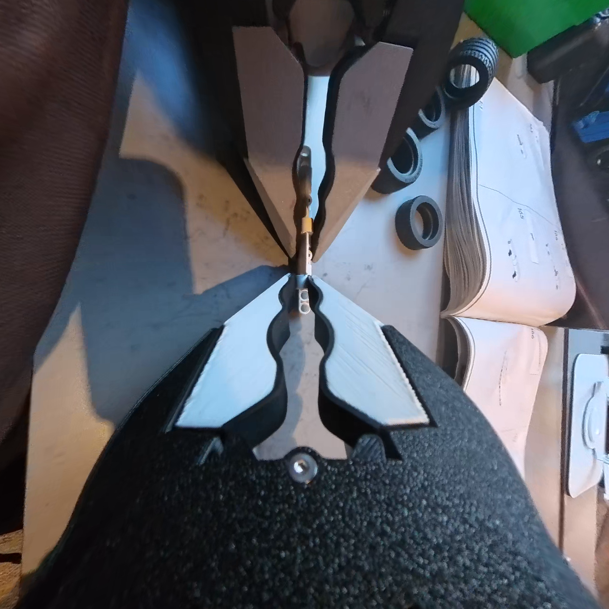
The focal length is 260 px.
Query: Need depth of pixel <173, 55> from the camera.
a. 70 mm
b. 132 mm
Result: b.
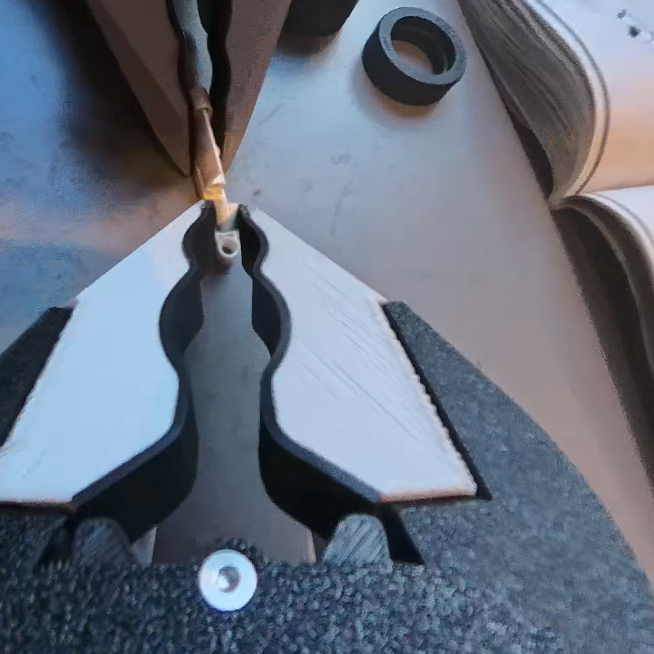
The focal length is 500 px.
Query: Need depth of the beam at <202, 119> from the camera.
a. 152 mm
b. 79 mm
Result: a.
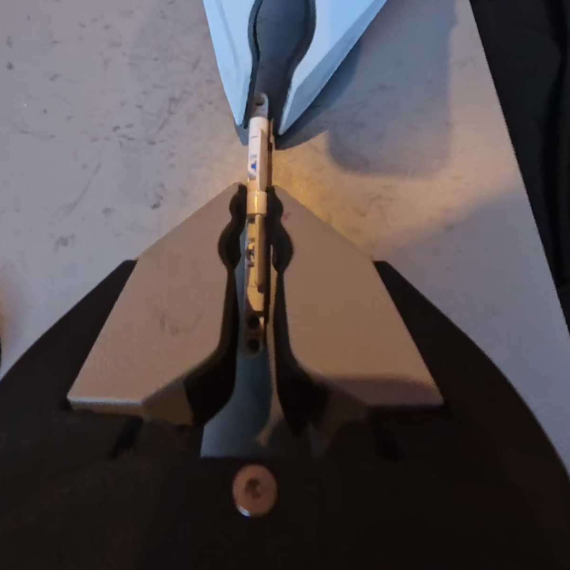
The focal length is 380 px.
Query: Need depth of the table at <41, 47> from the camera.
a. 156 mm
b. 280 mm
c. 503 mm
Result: a.
